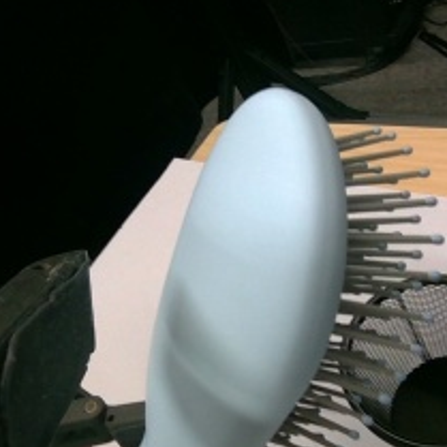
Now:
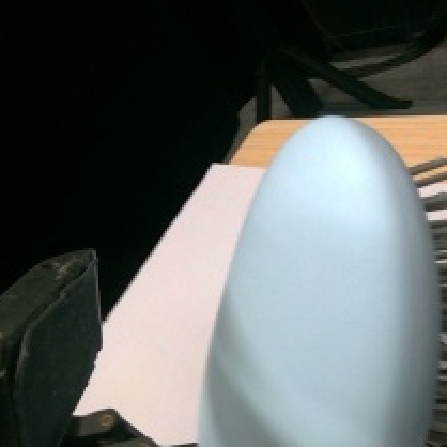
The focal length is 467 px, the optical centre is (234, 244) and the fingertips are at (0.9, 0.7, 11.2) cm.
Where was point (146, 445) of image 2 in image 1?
[95, 403]
